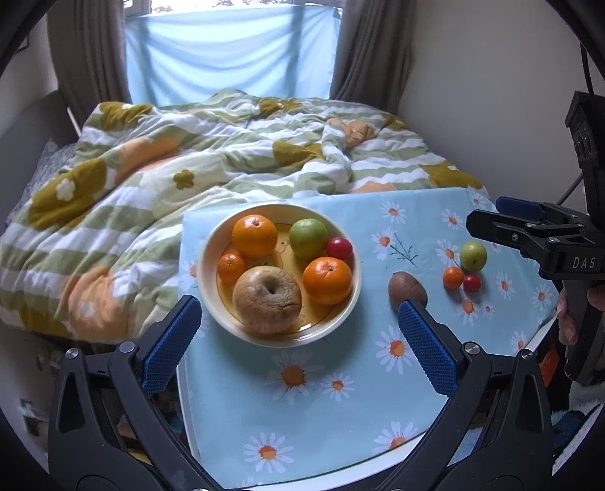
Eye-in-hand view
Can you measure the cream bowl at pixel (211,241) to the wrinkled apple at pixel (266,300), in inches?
4.8 inches
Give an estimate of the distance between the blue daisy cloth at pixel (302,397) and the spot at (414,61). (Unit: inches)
62.5 inches
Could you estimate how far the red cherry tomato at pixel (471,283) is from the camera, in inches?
11.5 inches
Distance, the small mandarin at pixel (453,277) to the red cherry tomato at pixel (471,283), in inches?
1.8 inches
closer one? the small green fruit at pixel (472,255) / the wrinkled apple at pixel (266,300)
The wrinkled apple
